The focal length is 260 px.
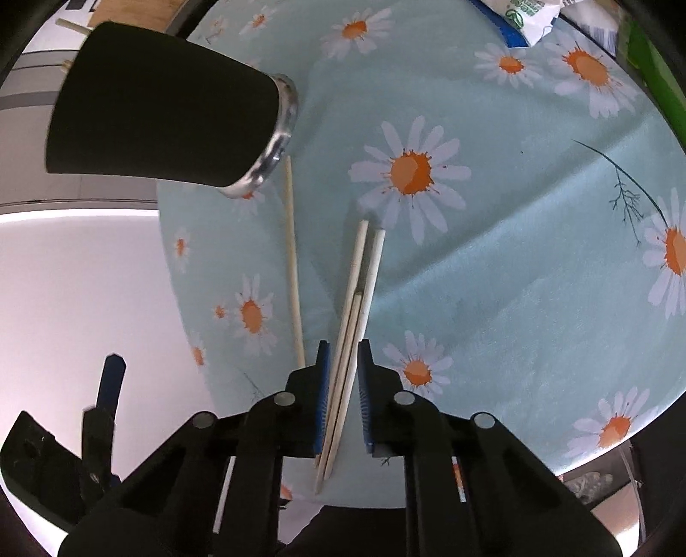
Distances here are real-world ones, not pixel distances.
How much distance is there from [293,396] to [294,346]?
0.101 metres

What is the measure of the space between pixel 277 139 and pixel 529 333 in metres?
0.195

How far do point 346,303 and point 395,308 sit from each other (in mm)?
29

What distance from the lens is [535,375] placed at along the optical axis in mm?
94

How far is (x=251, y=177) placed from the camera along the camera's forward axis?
0.182 meters

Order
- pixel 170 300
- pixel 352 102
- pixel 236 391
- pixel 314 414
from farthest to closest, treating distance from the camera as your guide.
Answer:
1. pixel 170 300
2. pixel 236 391
3. pixel 352 102
4. pixel 314 414

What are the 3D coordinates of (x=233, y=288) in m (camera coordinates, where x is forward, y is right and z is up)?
(0.215, -0.092, -0.003)

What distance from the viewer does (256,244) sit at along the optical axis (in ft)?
0.633

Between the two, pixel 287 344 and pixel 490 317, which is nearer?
pixel 490 317

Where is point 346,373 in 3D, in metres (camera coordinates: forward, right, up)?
(0.155, 0.004, -0.055)

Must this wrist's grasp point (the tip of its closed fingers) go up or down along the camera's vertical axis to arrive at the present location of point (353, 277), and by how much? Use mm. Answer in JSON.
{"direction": "up", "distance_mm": 40}

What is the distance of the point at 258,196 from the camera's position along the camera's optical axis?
0.617 feet

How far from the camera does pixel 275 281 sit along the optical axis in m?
0.184

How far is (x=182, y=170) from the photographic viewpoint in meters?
0.145

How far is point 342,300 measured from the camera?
152 mm

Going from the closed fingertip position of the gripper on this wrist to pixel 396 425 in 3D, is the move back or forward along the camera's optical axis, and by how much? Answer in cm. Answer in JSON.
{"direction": "back", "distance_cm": 5.8}

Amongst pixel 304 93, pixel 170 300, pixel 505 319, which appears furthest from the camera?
pixel 170 300

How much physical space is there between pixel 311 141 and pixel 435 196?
0.092m

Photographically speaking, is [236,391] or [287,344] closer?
[287,344]

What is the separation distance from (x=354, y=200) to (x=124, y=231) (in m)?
1.684

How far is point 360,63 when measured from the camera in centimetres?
12.8

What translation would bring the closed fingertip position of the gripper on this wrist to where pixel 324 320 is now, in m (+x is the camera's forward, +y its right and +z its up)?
(0.032, -0.011, 0.014)

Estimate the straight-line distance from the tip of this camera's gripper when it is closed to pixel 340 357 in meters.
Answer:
0.026

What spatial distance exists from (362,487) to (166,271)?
1.608 metres

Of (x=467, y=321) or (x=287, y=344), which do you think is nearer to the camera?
(x=467, y=321)

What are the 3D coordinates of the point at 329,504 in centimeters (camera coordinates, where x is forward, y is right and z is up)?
(17.9, -0.9, -20.3)

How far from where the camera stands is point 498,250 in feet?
0.337
